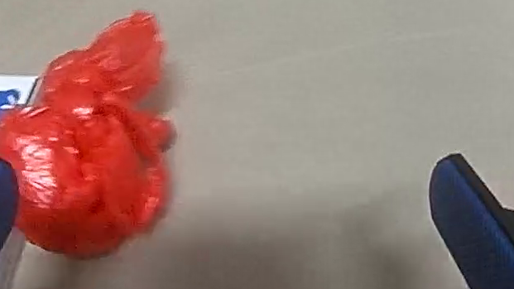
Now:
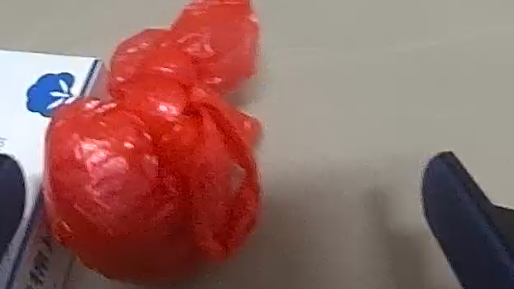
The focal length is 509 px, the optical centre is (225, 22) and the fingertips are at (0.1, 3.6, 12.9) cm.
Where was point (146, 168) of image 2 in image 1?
[68, 156]
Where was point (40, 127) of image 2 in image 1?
out of view
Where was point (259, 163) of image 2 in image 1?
[177, 159]
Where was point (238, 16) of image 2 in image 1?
[144, 36]
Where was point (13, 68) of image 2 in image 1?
out of view
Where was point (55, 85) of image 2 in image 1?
[4, 100]
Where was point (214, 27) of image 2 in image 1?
[122, 46]
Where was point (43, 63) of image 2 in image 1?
out of view
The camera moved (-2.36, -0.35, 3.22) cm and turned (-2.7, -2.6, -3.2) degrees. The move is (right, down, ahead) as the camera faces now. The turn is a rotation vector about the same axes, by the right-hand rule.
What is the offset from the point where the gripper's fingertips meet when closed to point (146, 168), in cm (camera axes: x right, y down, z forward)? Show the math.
In image 1: (68, 156)
Lens distortion: too large to triangulate
Estimated depth ≈ 11.3 cm
Right of the camera ≈ -1.8 cm
Down from the camera ≈ 3.4 cm
Offset = (right, down, depth) − fingertips = (-1.8, 3.4, 11.3) − (0.1, 3.6, 12.9) = (-1.9, -0.2, -1.6) cm
Would closing now pinch that exact spot? yes
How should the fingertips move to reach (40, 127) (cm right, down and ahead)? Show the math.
In image 1: out of view, so can't triangulate
Estimated depth ≈ 14.0 cm
Right of the camera ≈ -5.4 cm
Down from the camera ≈ 3.1 cm
Offset = (right, down, depth) − fingertips = (-5.4, 3.1, 14.0) − (0.1, 3.6, 12.9) = (-5.5, -0.5, 1.1) cm
Would closing now pinch that exact spot? no
